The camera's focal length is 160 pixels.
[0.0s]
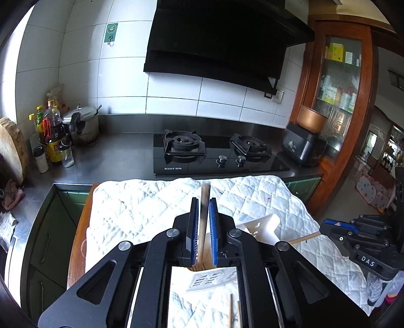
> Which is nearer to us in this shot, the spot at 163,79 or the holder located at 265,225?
The holder located at 265,225.
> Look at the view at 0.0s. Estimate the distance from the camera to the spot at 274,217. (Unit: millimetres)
267mm.
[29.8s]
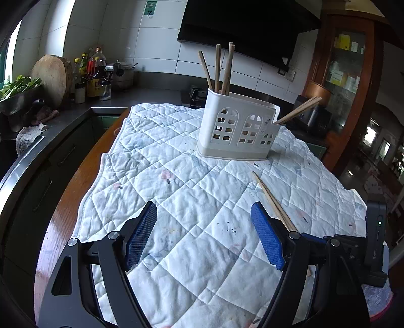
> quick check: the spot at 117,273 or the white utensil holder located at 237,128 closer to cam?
The spot at 117,273.
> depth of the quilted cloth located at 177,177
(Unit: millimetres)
282mm.
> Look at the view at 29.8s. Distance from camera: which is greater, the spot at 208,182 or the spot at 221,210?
The spot at 208,182.
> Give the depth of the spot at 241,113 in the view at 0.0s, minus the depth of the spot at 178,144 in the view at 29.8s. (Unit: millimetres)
691mm.
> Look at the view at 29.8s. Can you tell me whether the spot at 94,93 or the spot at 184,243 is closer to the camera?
The spot at 184,243.
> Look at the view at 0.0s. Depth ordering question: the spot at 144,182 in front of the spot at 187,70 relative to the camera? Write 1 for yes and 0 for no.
1
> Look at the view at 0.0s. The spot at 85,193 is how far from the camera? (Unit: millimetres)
459mm.
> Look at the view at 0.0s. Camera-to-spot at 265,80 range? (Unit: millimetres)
905mm.
